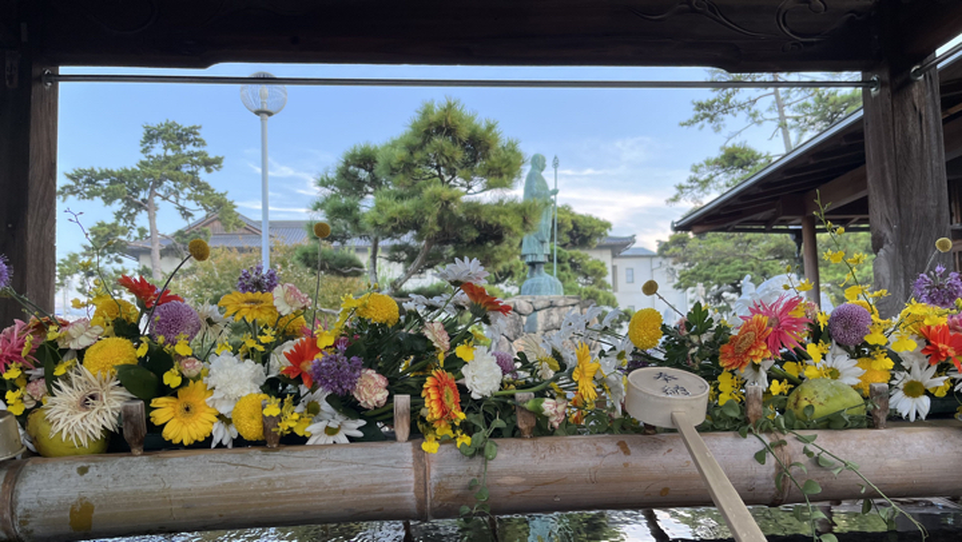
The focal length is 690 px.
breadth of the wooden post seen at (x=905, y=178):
0.20 m
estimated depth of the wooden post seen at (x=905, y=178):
1.88 m
